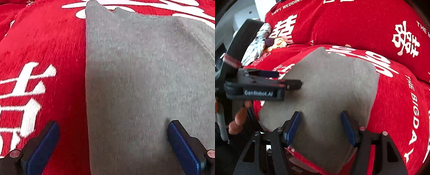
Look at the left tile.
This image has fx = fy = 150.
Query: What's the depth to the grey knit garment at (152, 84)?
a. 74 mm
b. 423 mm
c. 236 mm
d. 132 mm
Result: d
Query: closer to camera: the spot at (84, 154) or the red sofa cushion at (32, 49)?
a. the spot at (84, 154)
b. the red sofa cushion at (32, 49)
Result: a
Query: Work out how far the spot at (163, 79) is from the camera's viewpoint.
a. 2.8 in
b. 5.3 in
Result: b
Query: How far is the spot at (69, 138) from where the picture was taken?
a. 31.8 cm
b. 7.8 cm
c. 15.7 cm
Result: c
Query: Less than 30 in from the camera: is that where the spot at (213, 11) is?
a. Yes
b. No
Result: a
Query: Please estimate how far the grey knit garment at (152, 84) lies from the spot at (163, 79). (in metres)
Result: 0.013 m
